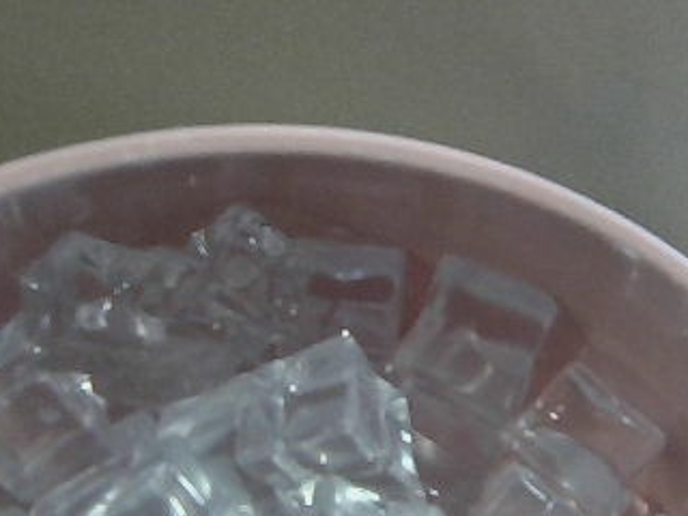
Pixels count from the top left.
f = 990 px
Camera distance of the surface at <338, 482> in centimetres? Format: JSON
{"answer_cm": 16.8}
How far does the surface at <302, 52> lie from the point of view of this shot in centimetres? Format: JSON
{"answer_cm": 22.0}
What's the depth to the surface at <486, 336> in centimetres? Format: JSON
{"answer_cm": 18.0}
From the surface at <78, 379>, how far is the surface at <289, 478> in centimetres? Format: JSON
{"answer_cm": 4.1}
How far from the camera would you say the surface at <289, 478> is in centimetres? Format: JSON
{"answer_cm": 16.9}
I'd like to know the distance between the surface at <11, 413> and the surface at <166, 443>. (in centimetres) Format: JSON
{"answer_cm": 2.7}
Give the depth of the surface at <11, 413> relative to the camera. (in centimetres) Format: JSON
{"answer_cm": 17.5}
Give the depth of the surface at <78, 379> relative to the camera. (in centimetres) Format: JSON
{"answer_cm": 17.5}
